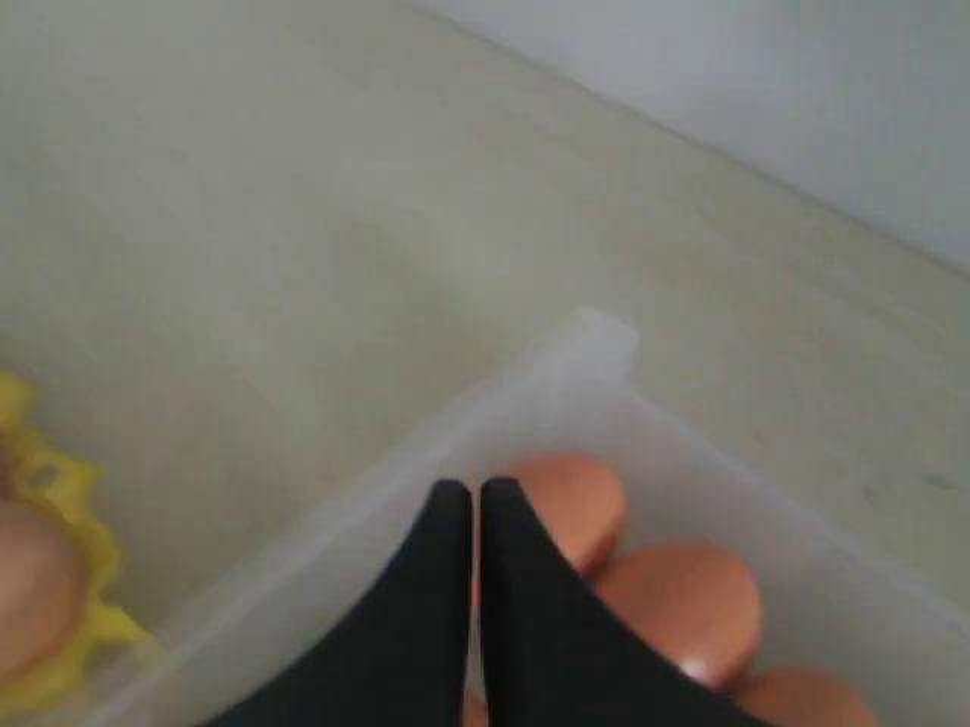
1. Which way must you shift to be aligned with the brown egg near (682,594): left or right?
Right
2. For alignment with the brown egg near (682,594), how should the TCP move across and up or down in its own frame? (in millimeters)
Right by 54mm / down by 63mm
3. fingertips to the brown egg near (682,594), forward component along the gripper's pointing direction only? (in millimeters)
60mm
